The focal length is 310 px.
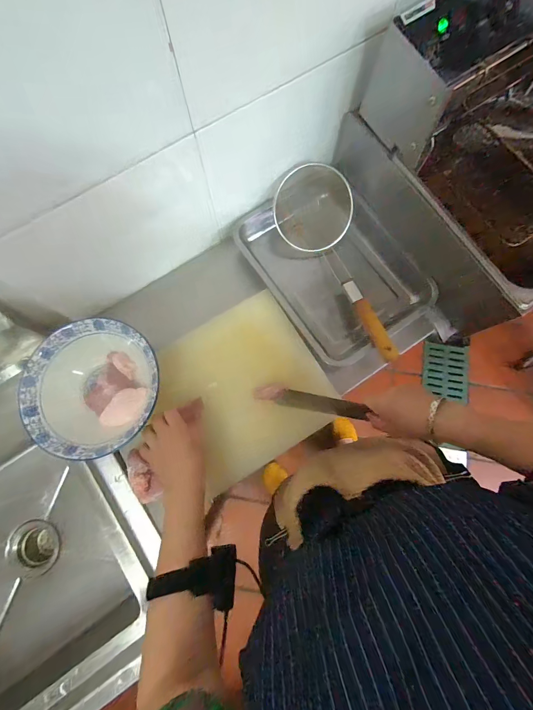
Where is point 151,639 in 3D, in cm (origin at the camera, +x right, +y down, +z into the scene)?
(-11.7, 29.1, 32.1)

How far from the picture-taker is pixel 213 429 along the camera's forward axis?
54.5cm

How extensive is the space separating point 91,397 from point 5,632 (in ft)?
1.76

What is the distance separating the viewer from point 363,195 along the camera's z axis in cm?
61.4

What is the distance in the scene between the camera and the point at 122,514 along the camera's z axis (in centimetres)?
51.2

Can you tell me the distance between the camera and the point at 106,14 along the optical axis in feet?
1.25

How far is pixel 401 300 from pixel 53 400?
65.1cm

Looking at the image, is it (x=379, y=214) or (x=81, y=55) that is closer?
(x=81, y=55)

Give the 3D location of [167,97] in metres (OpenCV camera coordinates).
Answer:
(-0.143, -0.375, 0.456)

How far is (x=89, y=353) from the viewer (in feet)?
1.75

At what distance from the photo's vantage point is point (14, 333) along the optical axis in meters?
0.55

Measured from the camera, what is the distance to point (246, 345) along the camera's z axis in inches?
22.49

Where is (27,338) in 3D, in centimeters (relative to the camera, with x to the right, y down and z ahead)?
(-42.9, -2.9, 56.3)

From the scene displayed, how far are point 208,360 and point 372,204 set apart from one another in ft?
1.44

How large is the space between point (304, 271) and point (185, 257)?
24.8cm

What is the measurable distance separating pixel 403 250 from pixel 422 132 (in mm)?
204

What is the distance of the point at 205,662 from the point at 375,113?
76.2cm

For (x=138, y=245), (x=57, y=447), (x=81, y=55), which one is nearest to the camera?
(x=81, y=55)

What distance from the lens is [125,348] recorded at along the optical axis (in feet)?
1.75

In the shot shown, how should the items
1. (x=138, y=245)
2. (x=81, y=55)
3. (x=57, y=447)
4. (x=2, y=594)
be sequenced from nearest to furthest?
1. (x=81, y=55)
2. (x=57, y=447)
3. (x=138, y=245)
4. (x=2, y=594)

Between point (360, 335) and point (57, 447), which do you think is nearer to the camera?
point (57, 447)

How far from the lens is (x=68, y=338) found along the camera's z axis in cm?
52.3
